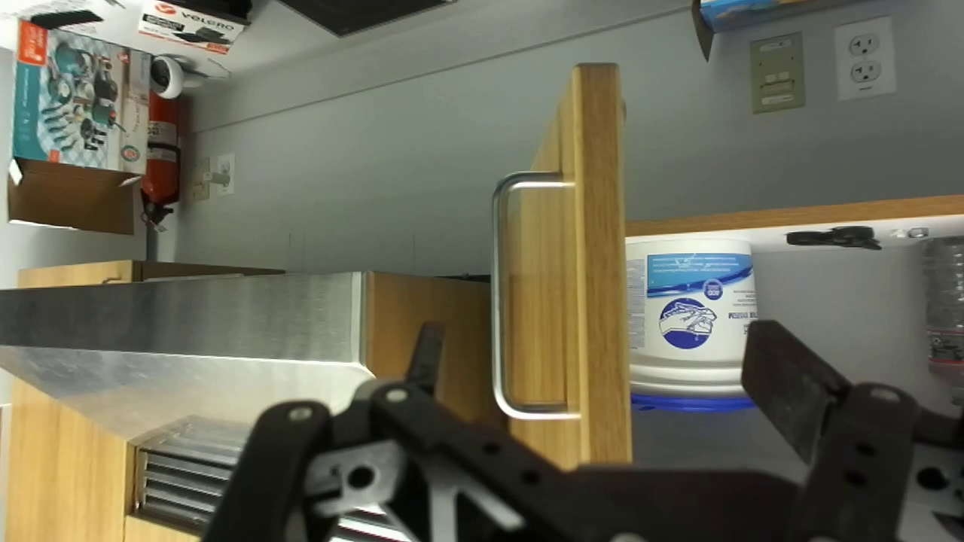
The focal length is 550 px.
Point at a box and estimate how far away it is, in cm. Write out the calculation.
Pixel: (81, 87)
Edges: (72, 227), (86, 37)
Span in the image = sqrt((86 - 72)^2 + (227 - 37)^2) = 191 px
True span: about 42.6 cm
Distance from the camera = focal length * true span / span in the image = 550 * 42.6 / 191 = 122.7 cm
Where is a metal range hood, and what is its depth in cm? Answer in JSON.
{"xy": [155, 354], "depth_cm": 57.8}
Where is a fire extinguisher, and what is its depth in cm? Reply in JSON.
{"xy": [162, 178], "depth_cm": 152.3}
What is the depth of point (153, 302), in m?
0.589
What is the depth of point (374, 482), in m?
0.116
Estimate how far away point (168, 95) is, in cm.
132.9
